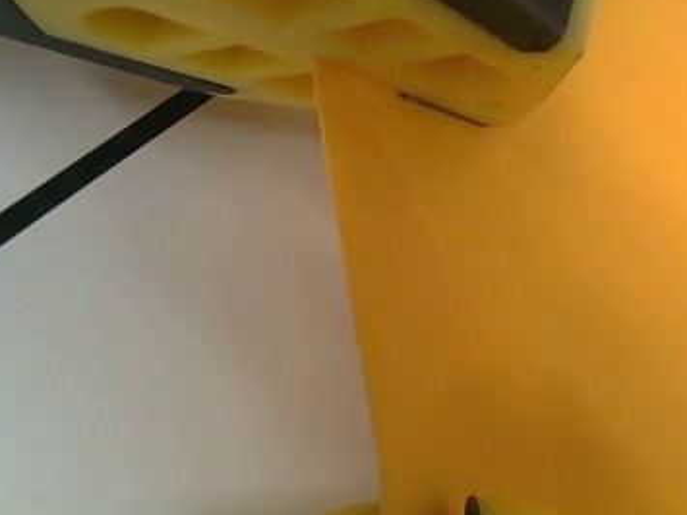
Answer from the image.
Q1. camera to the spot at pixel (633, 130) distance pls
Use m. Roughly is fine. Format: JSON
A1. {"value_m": 0.14}

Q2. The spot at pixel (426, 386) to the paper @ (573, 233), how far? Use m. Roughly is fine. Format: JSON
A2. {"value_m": 0.04}

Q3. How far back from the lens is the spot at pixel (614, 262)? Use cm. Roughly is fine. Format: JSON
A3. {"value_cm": 13}

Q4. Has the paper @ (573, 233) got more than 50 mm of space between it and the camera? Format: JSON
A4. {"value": true}

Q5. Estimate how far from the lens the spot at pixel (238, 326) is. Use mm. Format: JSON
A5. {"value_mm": 114}

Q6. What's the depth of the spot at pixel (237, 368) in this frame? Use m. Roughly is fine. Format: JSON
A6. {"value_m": 0.11}

